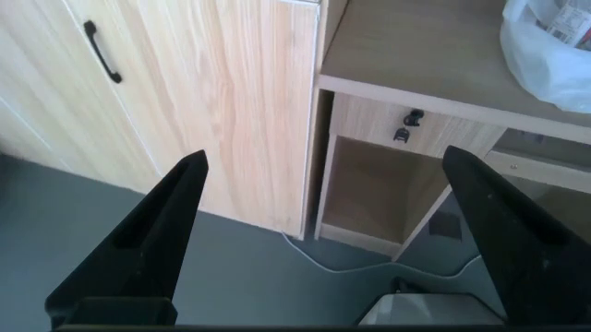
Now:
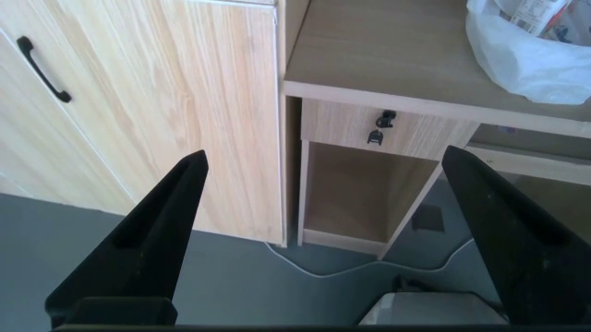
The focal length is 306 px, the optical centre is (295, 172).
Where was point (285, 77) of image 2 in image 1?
[321, 72]
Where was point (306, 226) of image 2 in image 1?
[324, 220]
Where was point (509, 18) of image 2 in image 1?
[545, 28]
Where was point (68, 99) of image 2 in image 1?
[119, 80]
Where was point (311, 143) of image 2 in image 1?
[338, 137]
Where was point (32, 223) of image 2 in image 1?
[69, 196]
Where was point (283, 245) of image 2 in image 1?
[300, 238]
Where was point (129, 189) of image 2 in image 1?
[162, 171]
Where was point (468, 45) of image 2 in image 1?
[501, 52]
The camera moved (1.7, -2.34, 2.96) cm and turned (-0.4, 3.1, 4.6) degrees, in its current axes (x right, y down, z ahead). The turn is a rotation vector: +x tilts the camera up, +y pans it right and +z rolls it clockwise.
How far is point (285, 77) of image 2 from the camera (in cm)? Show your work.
In image 1: (321, 72)
Lens distortion: small
Corrected for the turn = (321, 72) rotated by (0.4, -3.1, -4.6) degrees = (296, 69)
Parallax in x = 296 - 285 = 11 px
Pixels from centre = 296 - 295 = 1 px
Depth = (focal length * move right - pixels from centre * move ahead) / parallax = (306 * 1.7 - 1 * 2.96) / 11 = (520.2 - 2.96) / 11 = 517.24 / 11 = 47.0 cm
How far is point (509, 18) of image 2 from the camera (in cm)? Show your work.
In image 1: (545, 28)
Lens distortion: small
Corrected for the turn = (545, 28) rotated by (0.4, -3.1, -4.6) degrees = (508, 13)
Parallax in y = 13 - 18 = -5 px, too small to triangulate
Estimated depth: about 44.8 cm
